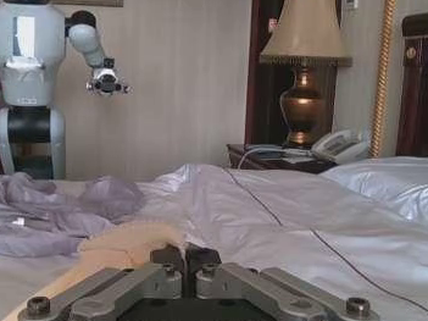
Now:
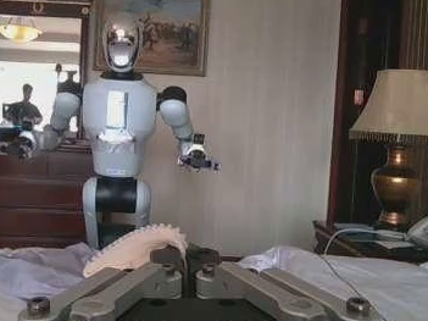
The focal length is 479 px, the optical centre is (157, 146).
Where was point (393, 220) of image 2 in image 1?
[299, 139]
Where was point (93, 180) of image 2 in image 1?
[4, 111]
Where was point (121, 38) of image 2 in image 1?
out of view
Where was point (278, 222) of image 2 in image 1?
[199, 151]
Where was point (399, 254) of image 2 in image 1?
[300, 166]
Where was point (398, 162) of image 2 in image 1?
[304, 84]
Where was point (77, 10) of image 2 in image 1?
out of view
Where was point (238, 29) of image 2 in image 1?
out of view
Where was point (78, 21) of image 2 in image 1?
out of view
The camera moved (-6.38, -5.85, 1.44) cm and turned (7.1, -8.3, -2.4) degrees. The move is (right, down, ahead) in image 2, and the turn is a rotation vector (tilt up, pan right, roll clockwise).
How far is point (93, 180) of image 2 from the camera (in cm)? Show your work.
In image 1: (4, 111)
Lens distortion: small
Without the rotation = (4, 111) rotated by (-7.1, 8.3, 2.4) degrees = (78, 166)
Disparity in x = 78 - 93 = -15 px
Pixels from centre = 78 - 157 = -79 px
Depth = (focal length * move right - pixels from centre * move ahead) / disparity = (479 * (-6.38) - (-79) * 1.44) / (-15) = (-3056.02 - (-113.76)) / (-15) = -2942.26 / (-15) = 196.2 cm
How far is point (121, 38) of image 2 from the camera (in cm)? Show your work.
In image 1: out of view, so can't triangulate
Depth: about 173.5 cm
